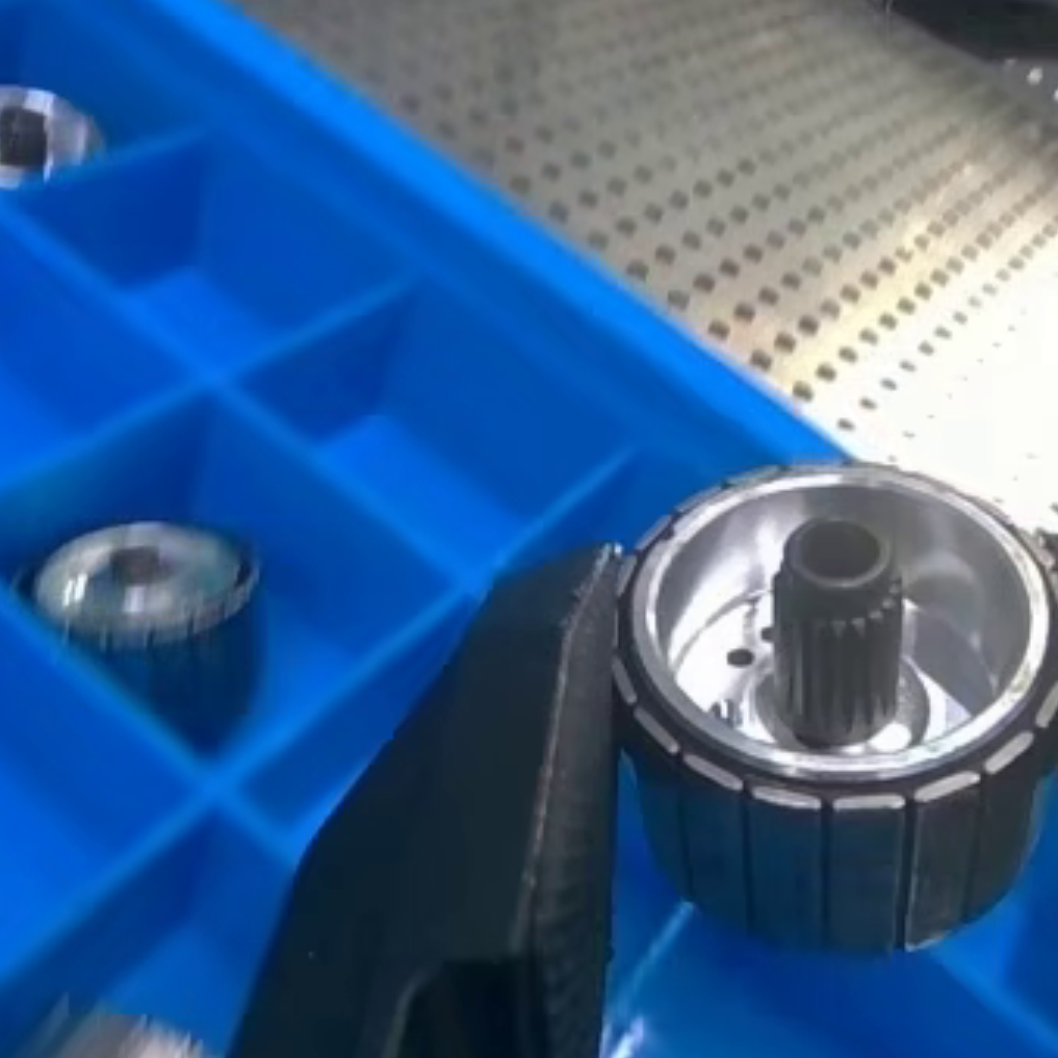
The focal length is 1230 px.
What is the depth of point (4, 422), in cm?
21.4
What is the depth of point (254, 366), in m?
0.20
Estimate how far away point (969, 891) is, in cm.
9.2
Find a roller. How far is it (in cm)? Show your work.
Pixel: (841, 697)
Opposite edges: (823, 948), (860, 466)
Apparent size = √((860 - 823)² + (948 - 466)²) = 483 px
True size ≈ 3.9 cm
Depth = focal length · true size / apparent size = 1230 · 3.9 / 483 = 9.9 cm
